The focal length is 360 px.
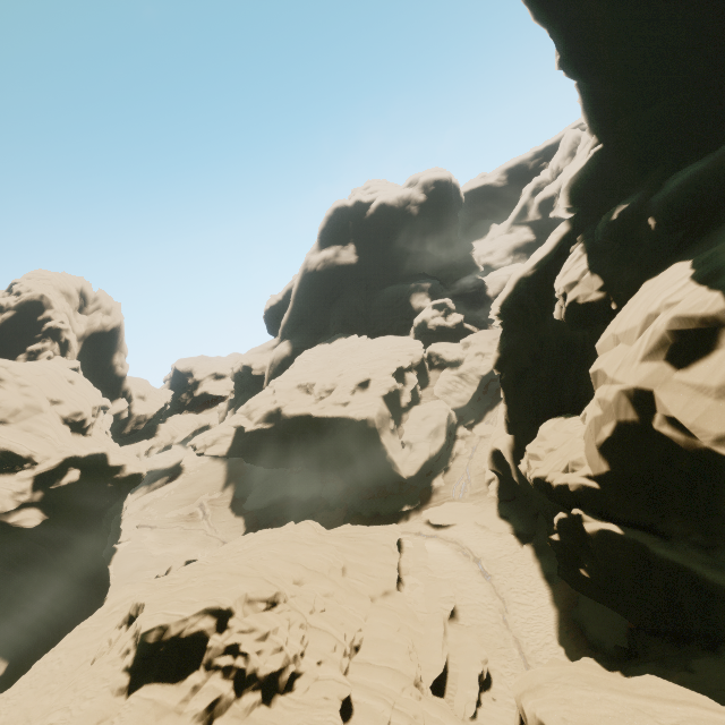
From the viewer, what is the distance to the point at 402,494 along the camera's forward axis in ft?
131

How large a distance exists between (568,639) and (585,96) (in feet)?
99.8

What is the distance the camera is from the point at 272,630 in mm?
16203

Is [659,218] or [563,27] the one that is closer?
[659,218]

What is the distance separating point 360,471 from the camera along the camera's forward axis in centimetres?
4150

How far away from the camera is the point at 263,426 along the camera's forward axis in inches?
1916

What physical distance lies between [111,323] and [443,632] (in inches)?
3301

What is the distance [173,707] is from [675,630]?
62.1 feet

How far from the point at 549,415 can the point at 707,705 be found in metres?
17.9

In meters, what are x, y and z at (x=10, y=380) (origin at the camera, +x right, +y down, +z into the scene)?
(-44.79, 2.24, 46.16)

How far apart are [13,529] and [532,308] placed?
171 ft

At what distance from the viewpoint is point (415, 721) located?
53.7ft

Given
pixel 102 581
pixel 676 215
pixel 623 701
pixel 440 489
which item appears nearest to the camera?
pixel 623 701

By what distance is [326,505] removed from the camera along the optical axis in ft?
158

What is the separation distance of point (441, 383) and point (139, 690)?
42493 millimetres

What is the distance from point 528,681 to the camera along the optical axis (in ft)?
29.6

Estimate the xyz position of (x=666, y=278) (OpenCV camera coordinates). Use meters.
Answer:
(12.27, -3.40, 14.62)

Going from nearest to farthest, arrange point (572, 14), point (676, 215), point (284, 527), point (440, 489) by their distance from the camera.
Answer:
point (676, 215), point (572, 14), point (284, 527), point (440, 489)

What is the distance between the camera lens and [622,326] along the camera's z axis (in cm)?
1516

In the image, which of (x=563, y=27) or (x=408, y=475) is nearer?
(x=563, y=27)

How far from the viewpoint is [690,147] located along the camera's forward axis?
16453 mm

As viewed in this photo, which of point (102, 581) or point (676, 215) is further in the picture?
point (102, 581)

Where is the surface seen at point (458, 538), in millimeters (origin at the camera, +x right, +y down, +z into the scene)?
(8363, 15391, 31672)
